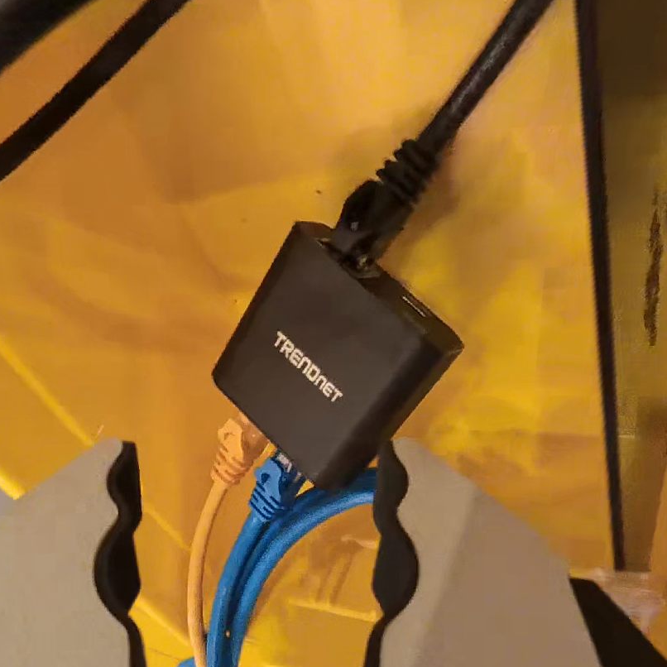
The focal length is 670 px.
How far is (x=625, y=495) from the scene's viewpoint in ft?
0.449

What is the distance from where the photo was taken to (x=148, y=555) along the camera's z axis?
0.642 feet

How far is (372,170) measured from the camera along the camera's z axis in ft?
0.627

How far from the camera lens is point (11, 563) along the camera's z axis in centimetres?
8.3

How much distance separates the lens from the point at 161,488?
204 mm

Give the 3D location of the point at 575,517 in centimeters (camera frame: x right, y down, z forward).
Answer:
(7.4, 6.0, 20.6)

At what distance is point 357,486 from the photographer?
0.190 m

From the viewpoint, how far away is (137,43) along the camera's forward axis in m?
0.162

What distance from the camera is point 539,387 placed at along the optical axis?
219mm

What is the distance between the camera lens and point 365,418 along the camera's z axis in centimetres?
17.3

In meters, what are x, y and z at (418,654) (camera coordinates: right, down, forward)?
(0.010, 0.039, 0.073)
